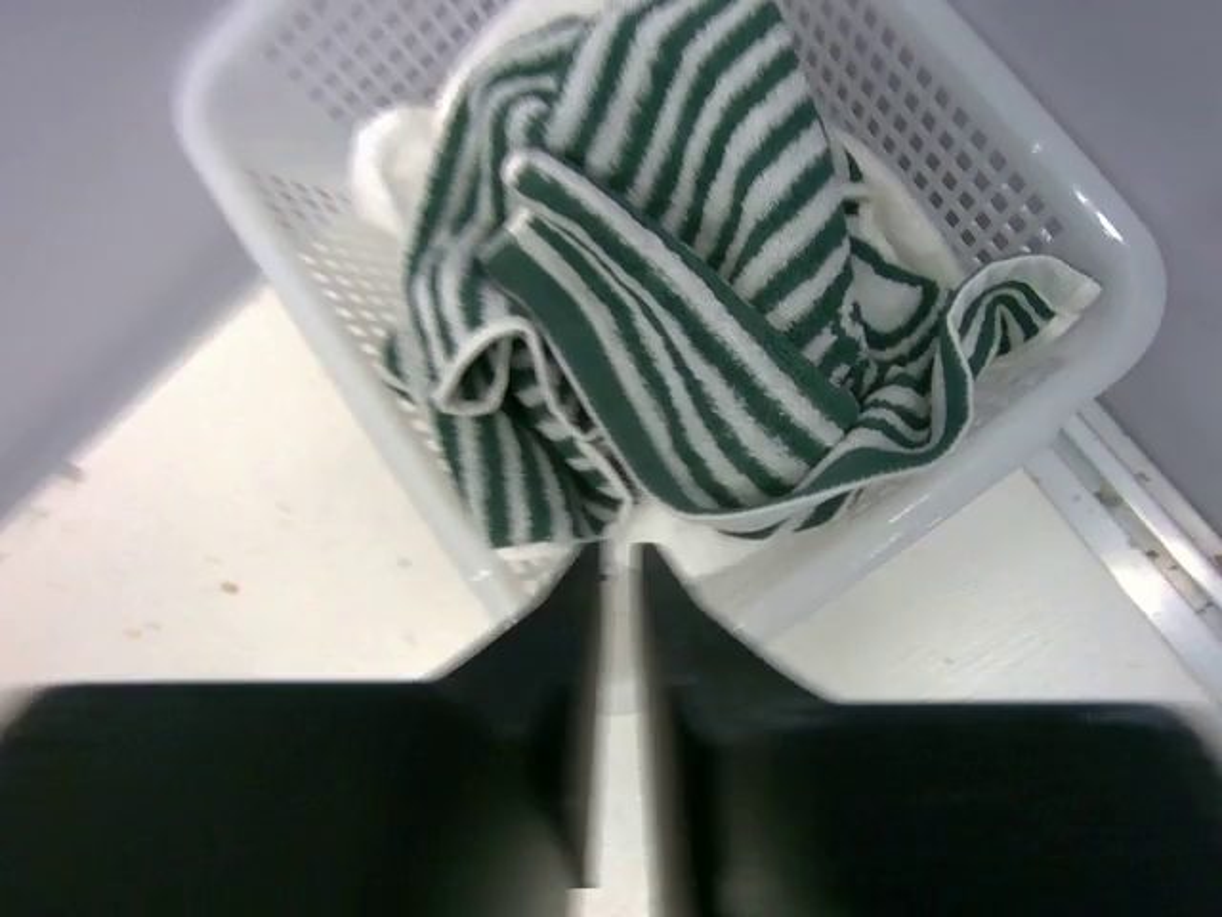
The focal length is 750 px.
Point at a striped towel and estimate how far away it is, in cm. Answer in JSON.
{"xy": [655, 310], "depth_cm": 24.6}
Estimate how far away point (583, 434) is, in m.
0.298
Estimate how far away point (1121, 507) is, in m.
0.350
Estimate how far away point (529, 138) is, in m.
0.262
